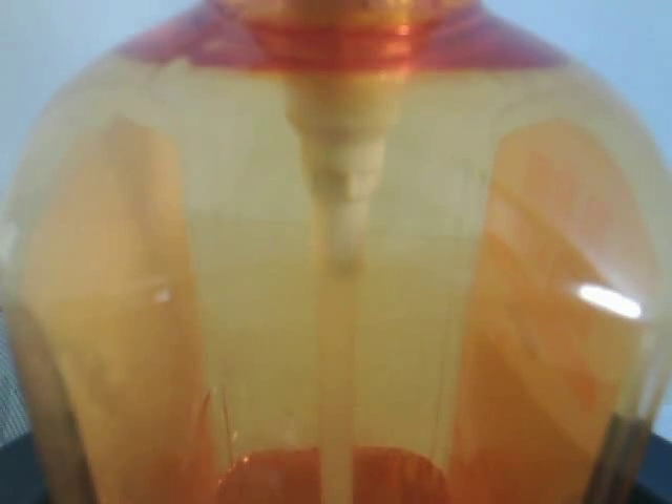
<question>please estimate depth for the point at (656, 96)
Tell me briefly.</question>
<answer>Close to 382 millimetres.</answer>
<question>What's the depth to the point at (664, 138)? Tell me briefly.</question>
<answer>Roughly 388 millimetres from the viewpoint.</answer>
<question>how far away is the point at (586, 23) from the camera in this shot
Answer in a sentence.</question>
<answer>I'd say 374 millimetres.</answer>
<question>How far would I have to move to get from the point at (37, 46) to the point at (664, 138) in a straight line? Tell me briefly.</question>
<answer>roughly 477 millimetres</answer>
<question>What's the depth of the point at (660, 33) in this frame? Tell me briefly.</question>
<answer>Approximately 365 millimetres.</answer>
